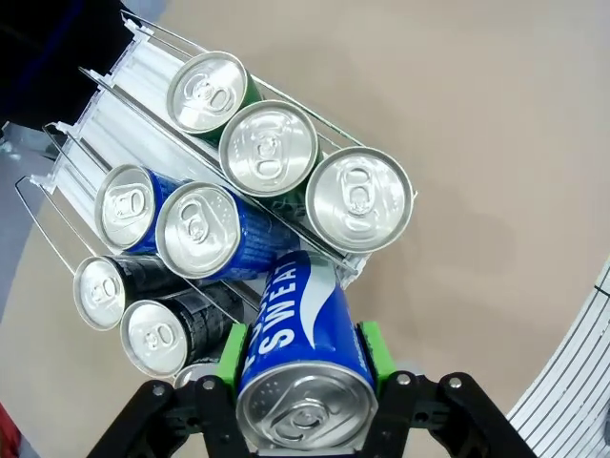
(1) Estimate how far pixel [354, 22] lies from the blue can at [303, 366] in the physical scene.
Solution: ~0.34m
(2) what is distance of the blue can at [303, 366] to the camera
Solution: ~0.10m
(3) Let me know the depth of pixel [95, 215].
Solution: ~0.18m
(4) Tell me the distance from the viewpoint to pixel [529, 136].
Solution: ~0.28m
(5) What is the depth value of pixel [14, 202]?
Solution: ~1.44m
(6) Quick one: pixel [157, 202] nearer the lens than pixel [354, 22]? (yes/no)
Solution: yes
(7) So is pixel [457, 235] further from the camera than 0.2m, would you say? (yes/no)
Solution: yes
